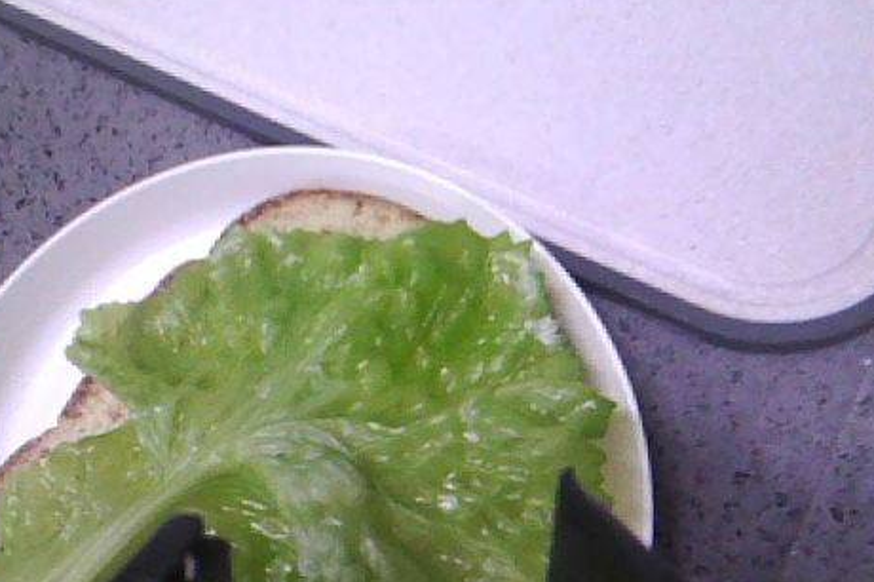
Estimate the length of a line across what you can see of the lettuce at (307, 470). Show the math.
Actual span ≈ 13.5 cm
Edges: (9, 486), (601, 456)
Span in the image = sqrt((601 - 9)^2 + (486 - 456)^2) = 593 px
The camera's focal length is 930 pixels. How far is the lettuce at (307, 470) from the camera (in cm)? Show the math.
Depth = focal length * actual span / span in the image = 930 * 13.5 / 593 = 21.2 cm
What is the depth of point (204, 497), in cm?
19.6
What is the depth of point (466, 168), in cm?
25.9
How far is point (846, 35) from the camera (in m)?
0.25
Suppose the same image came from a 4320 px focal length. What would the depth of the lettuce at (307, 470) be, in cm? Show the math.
Depth = focal length * actual span / span in the image = 4320 * 13.5 / 593 = 98.3 cm
